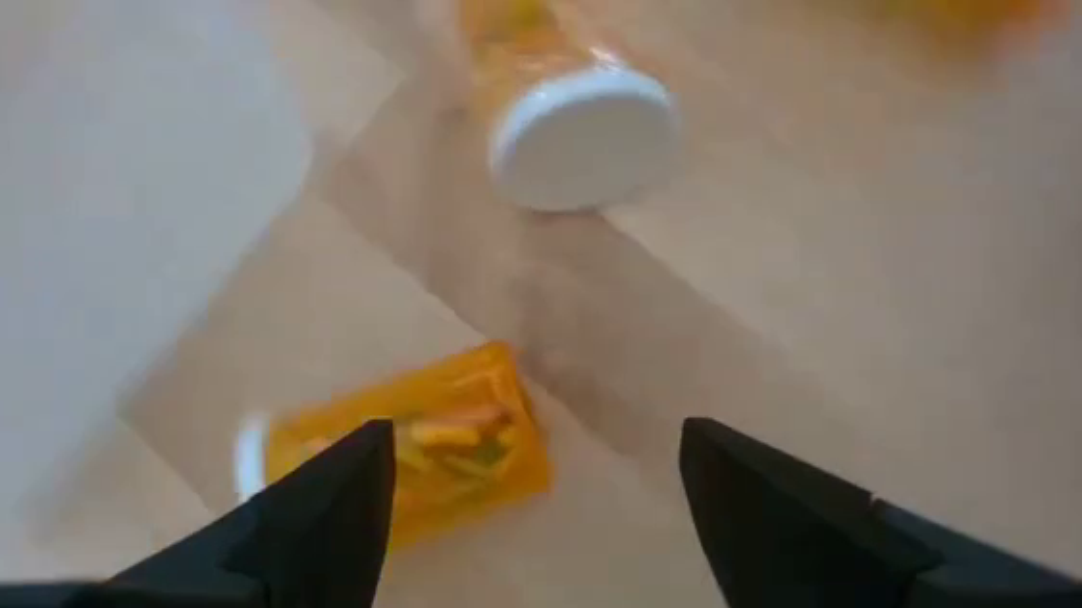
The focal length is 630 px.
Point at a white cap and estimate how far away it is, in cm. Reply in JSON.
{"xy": [586, 133], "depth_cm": 14.6}
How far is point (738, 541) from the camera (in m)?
0.087
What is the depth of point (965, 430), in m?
0.161
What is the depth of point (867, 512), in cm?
7.4
